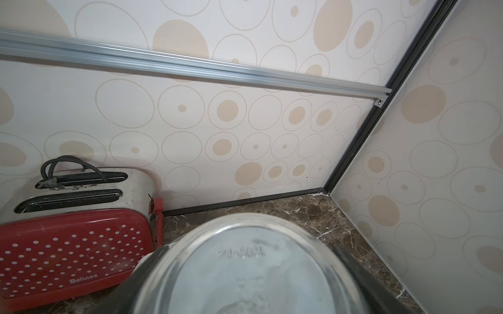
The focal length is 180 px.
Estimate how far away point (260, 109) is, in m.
0.496
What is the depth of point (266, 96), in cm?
47.7
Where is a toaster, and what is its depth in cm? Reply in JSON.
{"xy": [79, 230], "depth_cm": 30.6}
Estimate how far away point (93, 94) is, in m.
0.344
